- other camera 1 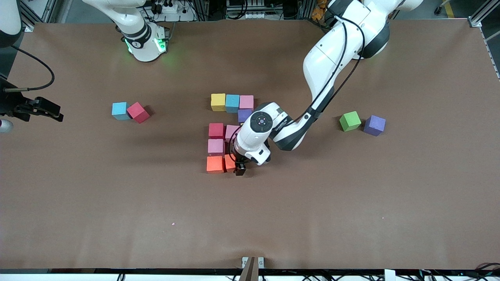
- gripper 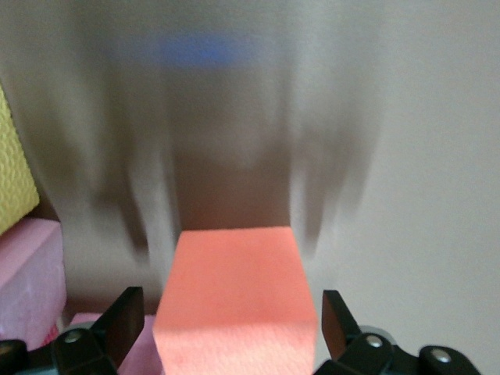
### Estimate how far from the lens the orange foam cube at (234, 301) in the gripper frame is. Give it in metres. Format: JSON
{"answer_m": 0.115}

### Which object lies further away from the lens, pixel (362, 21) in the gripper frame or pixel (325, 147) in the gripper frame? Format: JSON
{"answer": "pixel (325, 147) in the gripper frame"}

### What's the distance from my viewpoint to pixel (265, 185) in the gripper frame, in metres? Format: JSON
{"answer_m": 0.149}

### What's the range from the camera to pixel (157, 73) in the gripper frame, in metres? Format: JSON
{"answer_m": 0.123}

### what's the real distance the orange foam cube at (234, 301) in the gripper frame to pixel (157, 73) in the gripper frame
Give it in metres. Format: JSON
{"answer_m": 0.095}

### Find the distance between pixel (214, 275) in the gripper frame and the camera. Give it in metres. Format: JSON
{"answer_m": 0.128}

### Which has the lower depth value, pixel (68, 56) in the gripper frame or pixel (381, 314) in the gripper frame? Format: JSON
{"answer": "pixel (68, 56) in the gripper frame"}

